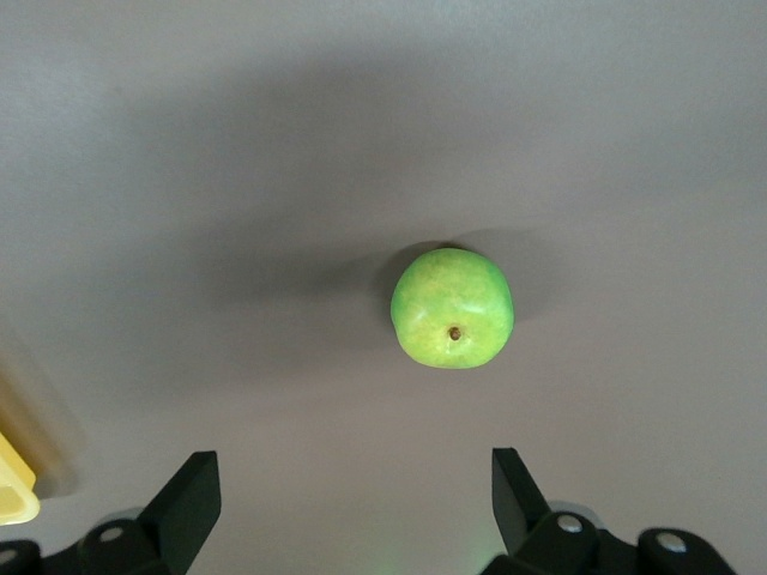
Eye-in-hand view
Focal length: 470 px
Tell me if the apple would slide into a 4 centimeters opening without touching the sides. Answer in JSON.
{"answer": false}
